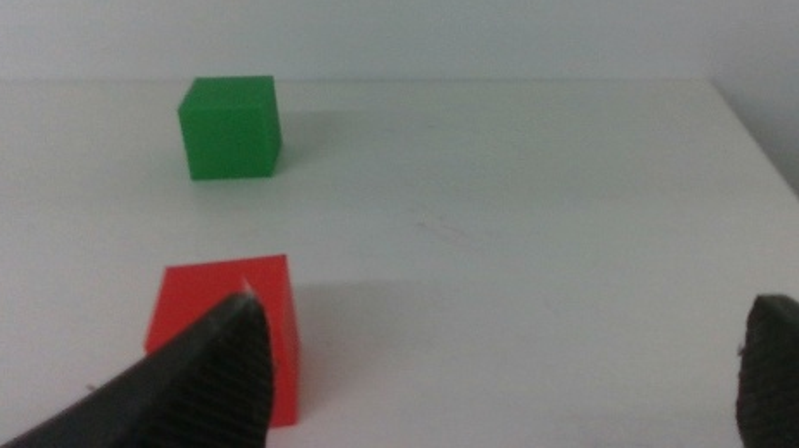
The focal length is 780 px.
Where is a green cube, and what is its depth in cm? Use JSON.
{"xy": [230, 104], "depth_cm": 49.4}
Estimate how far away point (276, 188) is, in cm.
50.2
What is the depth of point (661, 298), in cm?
40.4
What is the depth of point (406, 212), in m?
0.47
